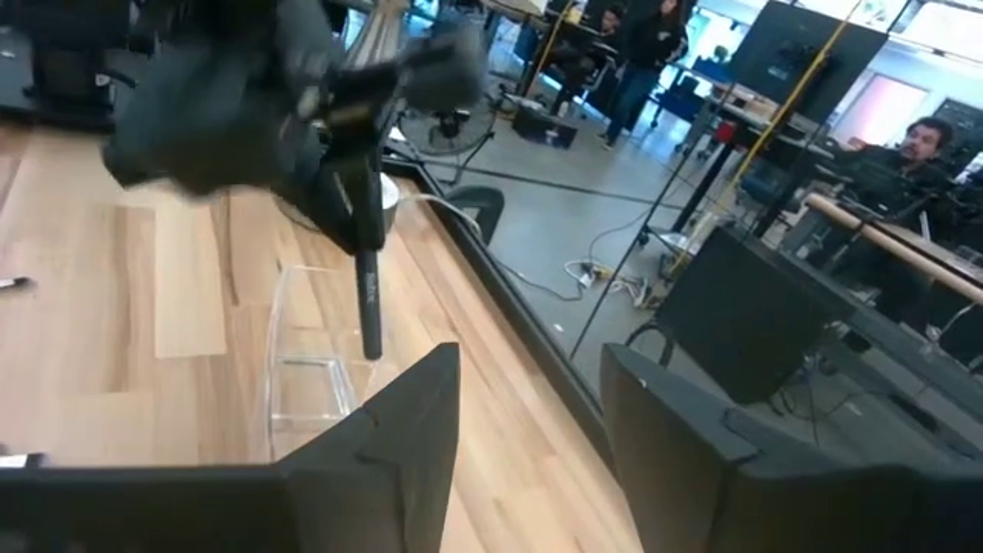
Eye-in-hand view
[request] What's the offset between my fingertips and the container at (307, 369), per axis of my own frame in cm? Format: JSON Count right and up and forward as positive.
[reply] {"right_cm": -13.7, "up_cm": -12.6, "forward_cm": 20.9}
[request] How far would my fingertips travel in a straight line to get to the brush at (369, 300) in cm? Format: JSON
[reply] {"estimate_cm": 18.5}
